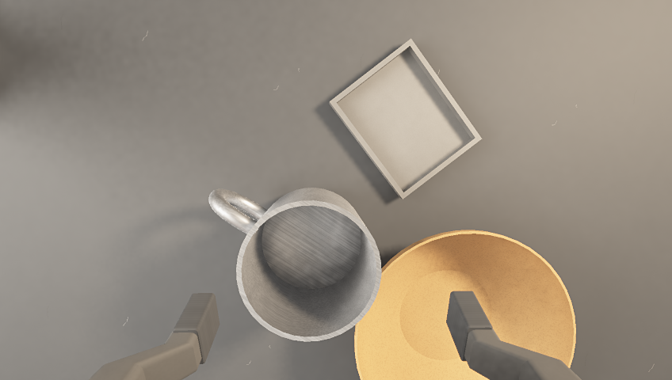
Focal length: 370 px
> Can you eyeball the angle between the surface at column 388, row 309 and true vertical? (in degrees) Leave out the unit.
62
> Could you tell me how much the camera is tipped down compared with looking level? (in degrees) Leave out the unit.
84
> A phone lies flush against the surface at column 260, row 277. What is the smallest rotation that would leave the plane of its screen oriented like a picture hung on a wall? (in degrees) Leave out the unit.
0
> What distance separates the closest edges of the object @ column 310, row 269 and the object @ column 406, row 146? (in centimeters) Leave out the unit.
3.5
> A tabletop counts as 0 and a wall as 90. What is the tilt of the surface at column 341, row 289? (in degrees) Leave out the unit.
90
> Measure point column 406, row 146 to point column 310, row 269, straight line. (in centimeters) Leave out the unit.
12.7
